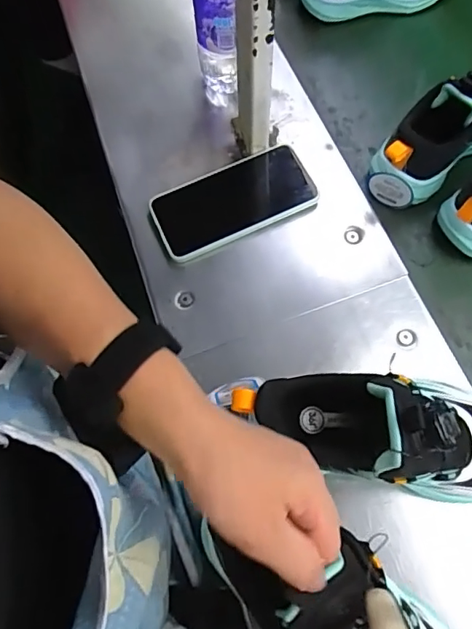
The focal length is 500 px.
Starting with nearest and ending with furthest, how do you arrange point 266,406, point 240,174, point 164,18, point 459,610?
point 266,406, point 459,610, point 240,174, point 164,18

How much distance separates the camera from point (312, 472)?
289mm

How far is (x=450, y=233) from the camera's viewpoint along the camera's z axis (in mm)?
471

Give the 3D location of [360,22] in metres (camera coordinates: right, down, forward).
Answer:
(0.162, -0.383, 0.596)

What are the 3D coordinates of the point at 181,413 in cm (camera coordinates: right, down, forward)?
(-2.8, 4.9, 26.8)

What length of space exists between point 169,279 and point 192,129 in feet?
0.60

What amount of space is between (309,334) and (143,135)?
0.945 ft

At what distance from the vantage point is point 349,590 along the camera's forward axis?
0.29 meters

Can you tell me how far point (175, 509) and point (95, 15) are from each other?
60.3cm

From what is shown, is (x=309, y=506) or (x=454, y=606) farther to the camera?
(x=454, y=606)

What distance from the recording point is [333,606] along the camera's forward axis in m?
0.29

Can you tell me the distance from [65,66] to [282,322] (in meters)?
1.29

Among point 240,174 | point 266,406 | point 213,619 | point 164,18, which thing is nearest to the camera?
point 266,406

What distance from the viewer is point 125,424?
281mm

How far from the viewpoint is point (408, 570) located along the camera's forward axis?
0.40 meters

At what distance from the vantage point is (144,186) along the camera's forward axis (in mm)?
500

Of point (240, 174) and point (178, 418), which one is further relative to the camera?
point (240, 174)

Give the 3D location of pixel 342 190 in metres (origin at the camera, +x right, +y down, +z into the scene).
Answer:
(0.112, -0.133, 0.507)

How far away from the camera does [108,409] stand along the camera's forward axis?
298mm

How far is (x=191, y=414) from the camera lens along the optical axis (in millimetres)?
270

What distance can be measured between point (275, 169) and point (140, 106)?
7.19 inches

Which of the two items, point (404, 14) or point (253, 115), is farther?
point (404, 14)

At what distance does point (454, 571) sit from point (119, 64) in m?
0.60
